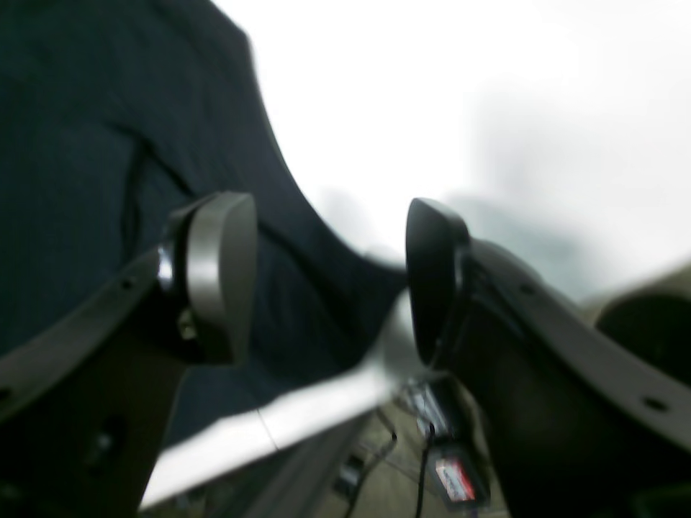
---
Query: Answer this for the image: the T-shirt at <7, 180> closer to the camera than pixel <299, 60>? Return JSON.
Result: {"value": false}
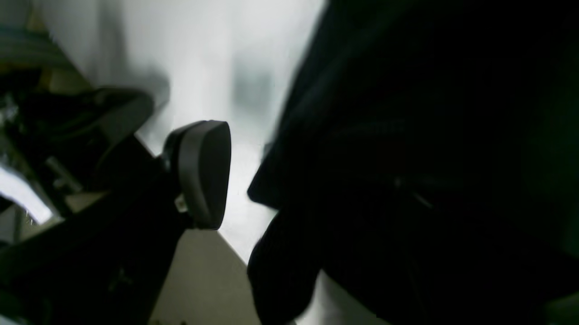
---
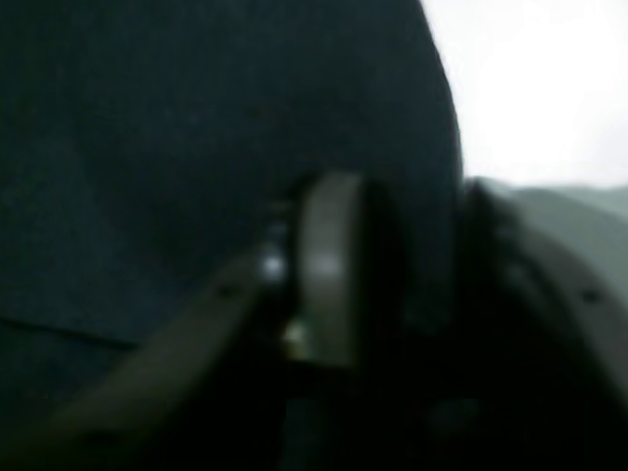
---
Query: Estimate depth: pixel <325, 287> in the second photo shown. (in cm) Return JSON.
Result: {"value_cm": 18.6}
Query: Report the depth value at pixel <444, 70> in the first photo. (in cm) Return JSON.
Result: {"value_cm": 15.7}
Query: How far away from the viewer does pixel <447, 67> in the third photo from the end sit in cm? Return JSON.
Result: {"value_cm": 15.6}
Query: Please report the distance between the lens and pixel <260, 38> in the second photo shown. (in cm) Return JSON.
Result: {"value_cm": 18.9}
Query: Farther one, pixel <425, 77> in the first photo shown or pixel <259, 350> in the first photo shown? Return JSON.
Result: {"value": "pixel <259, 350> in the first photo shown"}
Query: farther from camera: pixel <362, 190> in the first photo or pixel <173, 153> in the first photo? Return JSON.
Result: {"value": "pixel <173, 153> in the first photo"}
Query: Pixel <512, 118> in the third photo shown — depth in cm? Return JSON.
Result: {"value_cm": 11.2}
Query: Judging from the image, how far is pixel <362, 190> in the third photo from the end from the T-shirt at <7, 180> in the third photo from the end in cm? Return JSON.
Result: {"value_cm": 24.3}
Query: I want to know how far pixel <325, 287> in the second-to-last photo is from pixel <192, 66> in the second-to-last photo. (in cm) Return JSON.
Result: {"value_cm": 22.1}
